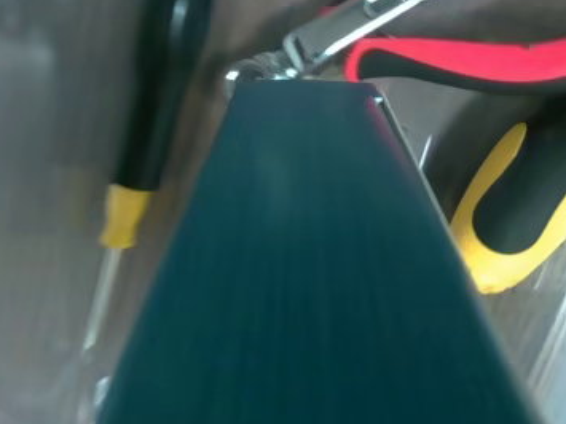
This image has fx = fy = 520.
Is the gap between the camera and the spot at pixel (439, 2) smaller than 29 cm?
Yes

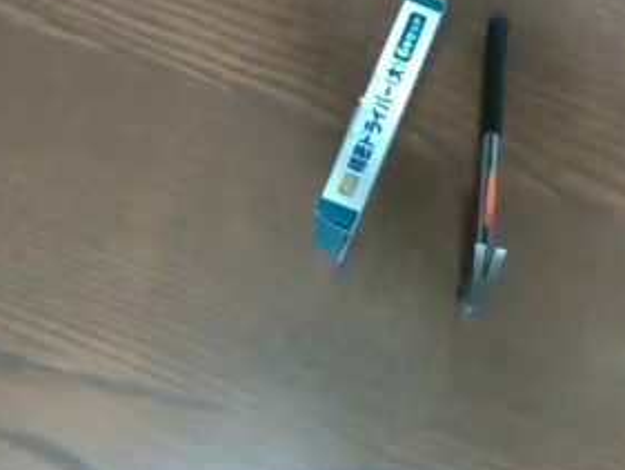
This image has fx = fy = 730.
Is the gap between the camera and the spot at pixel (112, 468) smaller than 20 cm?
No

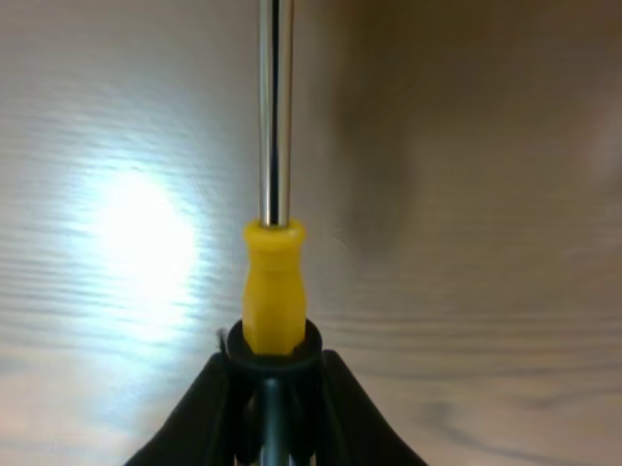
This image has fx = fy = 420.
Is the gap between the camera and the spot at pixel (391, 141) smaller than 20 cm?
Yes

